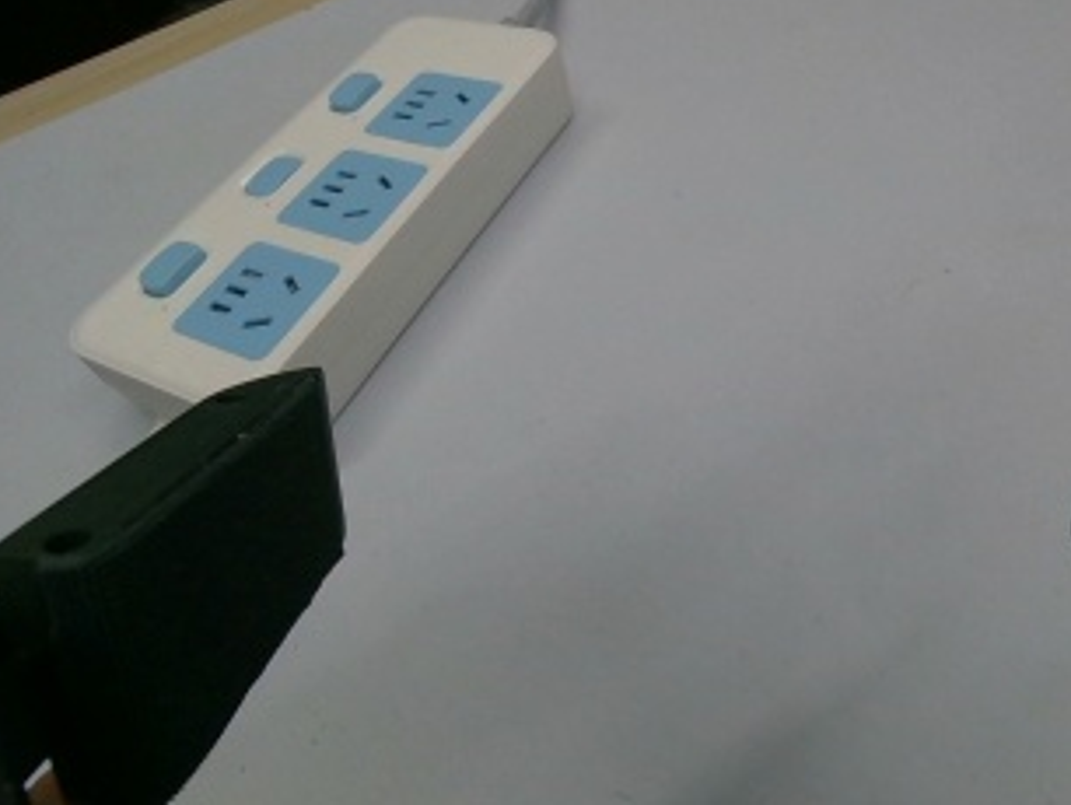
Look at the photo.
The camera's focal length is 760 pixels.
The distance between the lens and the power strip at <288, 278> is 20 centimeters.
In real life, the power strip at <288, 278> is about 17 centimeters long.
